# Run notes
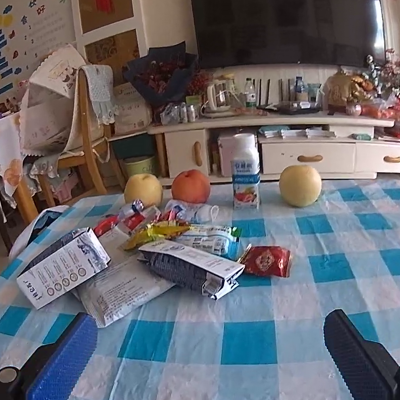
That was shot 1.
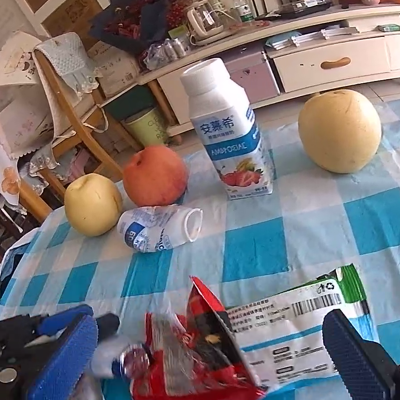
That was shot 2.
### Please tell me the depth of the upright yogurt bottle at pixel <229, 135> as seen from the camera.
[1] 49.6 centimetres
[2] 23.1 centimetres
[2]

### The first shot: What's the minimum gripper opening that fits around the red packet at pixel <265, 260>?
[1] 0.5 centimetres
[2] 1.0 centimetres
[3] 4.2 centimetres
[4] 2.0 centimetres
[3]

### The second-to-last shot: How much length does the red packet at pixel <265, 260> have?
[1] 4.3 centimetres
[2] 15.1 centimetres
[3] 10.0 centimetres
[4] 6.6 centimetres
[4]

